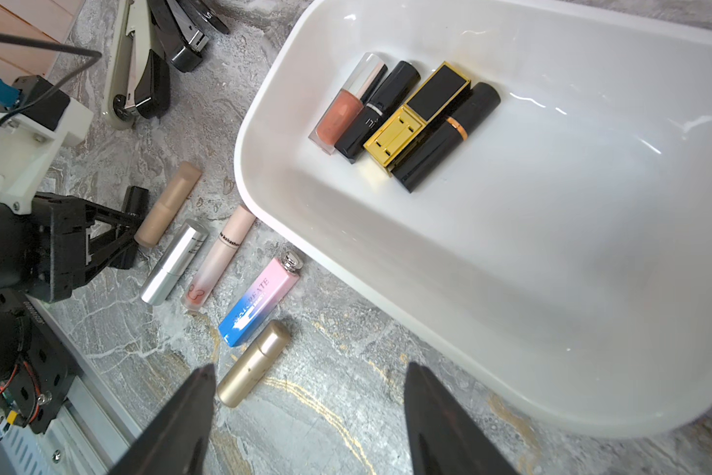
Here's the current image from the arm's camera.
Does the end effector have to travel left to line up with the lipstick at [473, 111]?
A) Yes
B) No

B

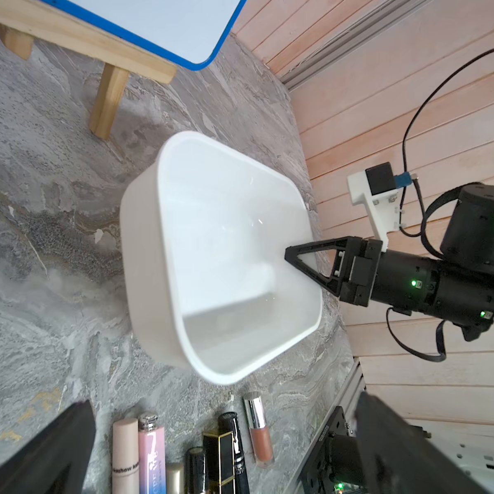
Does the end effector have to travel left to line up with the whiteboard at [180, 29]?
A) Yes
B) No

A

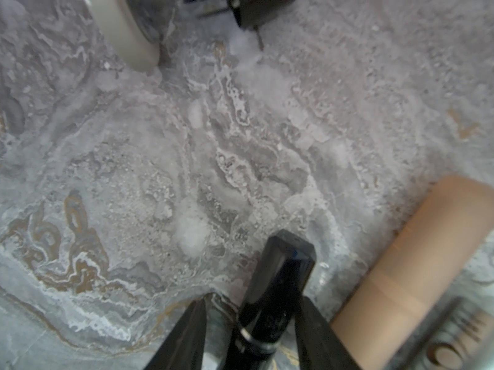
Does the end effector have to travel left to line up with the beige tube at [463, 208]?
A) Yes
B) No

B

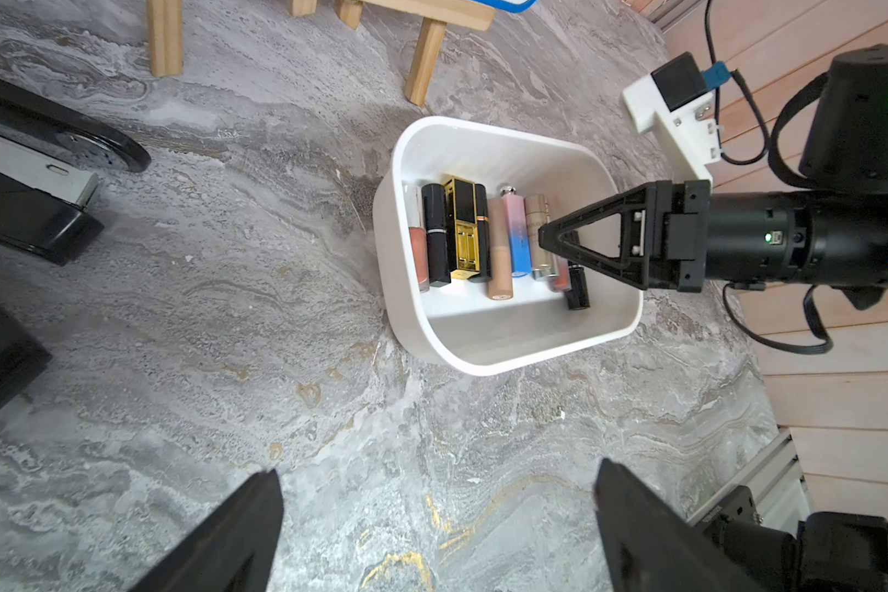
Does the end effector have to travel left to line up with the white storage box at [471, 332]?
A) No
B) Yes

A

